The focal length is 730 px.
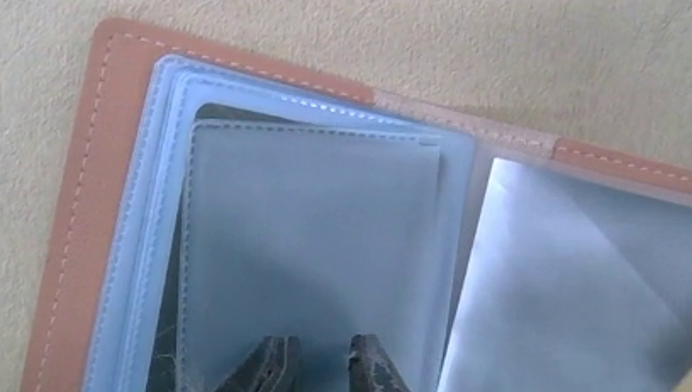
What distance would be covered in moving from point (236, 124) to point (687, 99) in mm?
114

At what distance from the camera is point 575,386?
17.8cm

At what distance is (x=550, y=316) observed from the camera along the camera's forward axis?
17.4cm

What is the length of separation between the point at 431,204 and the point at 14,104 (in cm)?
8.7

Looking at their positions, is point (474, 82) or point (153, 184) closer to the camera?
point (153, 184)

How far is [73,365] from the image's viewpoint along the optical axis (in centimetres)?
15.3

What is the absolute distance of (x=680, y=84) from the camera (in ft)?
0.595

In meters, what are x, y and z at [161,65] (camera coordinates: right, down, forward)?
(-0.037, -0.026, 0.147)

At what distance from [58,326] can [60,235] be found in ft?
0.063

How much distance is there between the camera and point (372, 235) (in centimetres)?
15.5

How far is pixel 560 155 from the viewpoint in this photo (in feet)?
0.575

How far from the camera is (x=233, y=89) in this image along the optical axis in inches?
5.80

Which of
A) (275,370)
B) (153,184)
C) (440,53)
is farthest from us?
(440,53)

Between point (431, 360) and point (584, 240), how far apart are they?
48 mm

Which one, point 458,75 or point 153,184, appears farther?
point 458,75

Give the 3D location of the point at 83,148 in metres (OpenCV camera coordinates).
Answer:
(-0.053, -0.009, 0.149)

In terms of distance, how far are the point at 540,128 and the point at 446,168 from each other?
0.029m

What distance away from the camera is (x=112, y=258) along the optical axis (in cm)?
15.0

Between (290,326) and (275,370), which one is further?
(290,326)

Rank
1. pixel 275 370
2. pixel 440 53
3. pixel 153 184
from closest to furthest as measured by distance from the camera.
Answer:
pixel 275 370 < pixel 153 184 < pixel 440 53

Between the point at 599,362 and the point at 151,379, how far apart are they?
10.8 cm

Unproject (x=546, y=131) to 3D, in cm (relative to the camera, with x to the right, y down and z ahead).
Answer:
(4.8, -1.5, 17.4)

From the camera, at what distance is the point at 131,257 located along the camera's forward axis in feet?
0.485
